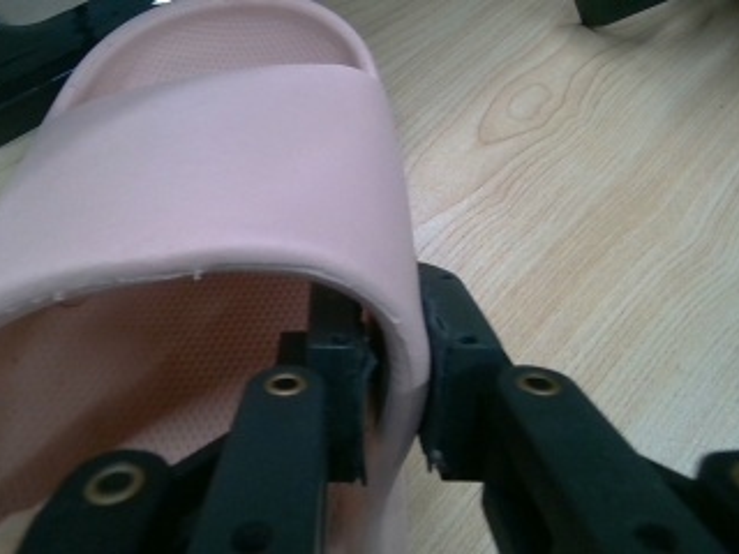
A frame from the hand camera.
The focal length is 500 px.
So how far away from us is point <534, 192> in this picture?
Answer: 7.1 inches
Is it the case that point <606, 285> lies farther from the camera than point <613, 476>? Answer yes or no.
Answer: yes
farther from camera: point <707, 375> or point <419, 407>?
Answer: point <707, 375>
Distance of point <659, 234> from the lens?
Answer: 7.1 inches
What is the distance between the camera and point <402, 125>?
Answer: 7.3 inches
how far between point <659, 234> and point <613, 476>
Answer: 5.9 inches
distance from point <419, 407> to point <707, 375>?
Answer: 4.7 inches
